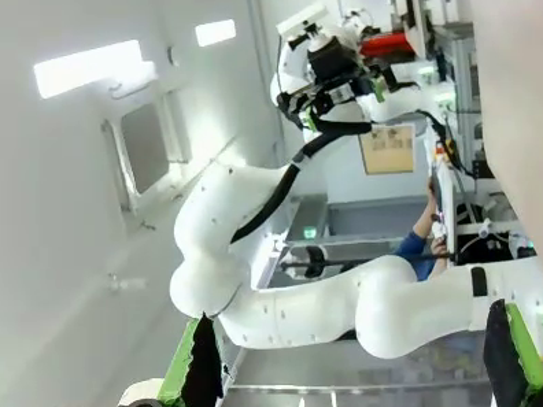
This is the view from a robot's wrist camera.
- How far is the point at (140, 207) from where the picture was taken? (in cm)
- 293.7 cm.
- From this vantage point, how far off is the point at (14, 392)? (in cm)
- 183.0 cm.
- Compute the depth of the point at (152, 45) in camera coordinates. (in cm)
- 323.4 cm.
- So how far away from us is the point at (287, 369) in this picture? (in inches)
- 161.7 in.
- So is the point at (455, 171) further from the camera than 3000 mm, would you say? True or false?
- False.
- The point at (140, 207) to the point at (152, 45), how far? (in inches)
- 45.0 in.
